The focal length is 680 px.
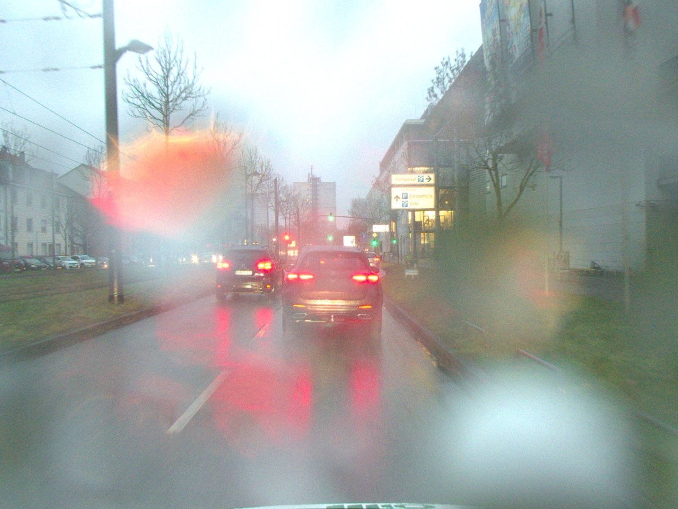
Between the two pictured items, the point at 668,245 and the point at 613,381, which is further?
the point at 668,245

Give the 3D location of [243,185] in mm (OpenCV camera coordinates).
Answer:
(-6920, -4701, 49461)

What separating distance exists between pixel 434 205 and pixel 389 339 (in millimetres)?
20061

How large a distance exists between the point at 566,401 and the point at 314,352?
6104mm

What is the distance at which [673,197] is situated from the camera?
104ft

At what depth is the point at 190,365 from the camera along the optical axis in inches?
359

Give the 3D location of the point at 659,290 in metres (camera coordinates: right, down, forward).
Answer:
(10.29, 1.10, 21.85)

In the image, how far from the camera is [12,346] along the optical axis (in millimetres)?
9672

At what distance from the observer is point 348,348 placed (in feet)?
38.5

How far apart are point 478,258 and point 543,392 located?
24.7m

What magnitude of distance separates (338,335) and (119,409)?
5525mm

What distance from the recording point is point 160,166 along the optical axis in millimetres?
23665

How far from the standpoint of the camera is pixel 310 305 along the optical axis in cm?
1181

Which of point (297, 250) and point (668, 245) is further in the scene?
point (668, 245)

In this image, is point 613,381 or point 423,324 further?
point 423,324

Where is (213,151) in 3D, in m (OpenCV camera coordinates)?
(-6.65, -5.22, 36.37)

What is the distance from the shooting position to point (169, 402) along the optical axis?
6.87 meters

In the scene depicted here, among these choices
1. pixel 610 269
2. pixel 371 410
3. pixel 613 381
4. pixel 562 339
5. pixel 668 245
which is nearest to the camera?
pixel 613 381

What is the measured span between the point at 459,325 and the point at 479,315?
1.35 metres

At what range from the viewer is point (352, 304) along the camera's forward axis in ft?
38.7

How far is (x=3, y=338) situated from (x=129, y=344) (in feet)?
6.26

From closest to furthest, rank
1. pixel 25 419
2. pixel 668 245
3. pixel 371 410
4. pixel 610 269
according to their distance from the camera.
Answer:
1. pixel 25 419
2. pixel 371 410
3. pixel 668 245
4. pixel 610 269

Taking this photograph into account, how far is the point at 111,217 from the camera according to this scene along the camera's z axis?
16942 mm
